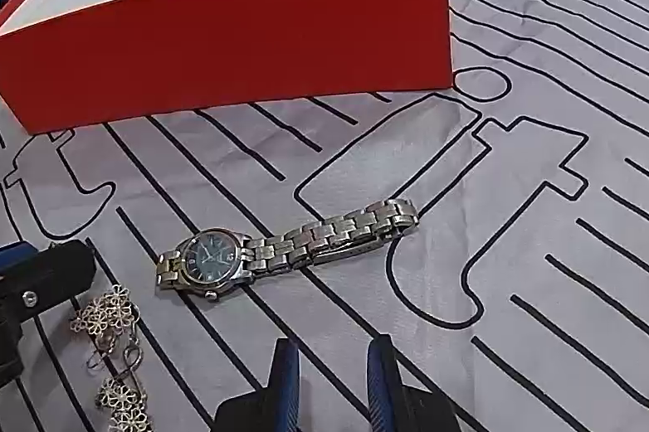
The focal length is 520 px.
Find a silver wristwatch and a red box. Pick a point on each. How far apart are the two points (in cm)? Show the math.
Silver wristwatch: at (218, 260), depth ≈ 17.2 cm
Red box: at (75, 51), depth ≈ 20.0 cm
Gap across the image ≈ 11.7 cm
Depth gap = 20.0 - 17.2 = 2.8 cm
Straight-line distance = √(gap across the image² + depth gap²) = √(11.7² + 2.8²) = 12.0 cm
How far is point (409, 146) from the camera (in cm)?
19.0
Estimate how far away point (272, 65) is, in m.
0.20
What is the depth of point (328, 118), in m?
0.21
